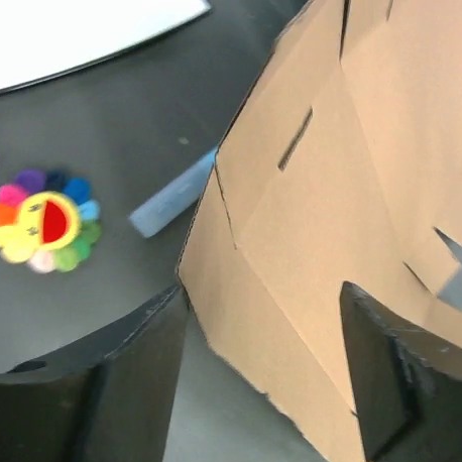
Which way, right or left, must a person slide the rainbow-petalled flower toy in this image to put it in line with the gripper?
Right.
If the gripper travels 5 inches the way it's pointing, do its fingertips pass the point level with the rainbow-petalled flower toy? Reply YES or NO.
YES.
